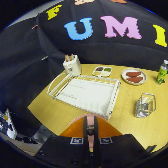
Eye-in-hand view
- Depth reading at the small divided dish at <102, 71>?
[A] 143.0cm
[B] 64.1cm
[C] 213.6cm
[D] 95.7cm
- [B] 64.1cm
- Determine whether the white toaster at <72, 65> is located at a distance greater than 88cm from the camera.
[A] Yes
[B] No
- [B] No
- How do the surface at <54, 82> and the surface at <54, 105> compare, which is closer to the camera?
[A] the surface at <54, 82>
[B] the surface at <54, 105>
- [B] the surface at <54, 105>
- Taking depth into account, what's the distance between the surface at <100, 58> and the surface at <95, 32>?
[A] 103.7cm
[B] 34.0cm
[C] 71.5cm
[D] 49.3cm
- [B] 34.0cm
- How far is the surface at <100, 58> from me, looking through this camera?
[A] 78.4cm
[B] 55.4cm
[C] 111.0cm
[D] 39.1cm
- [A] 78.4cm
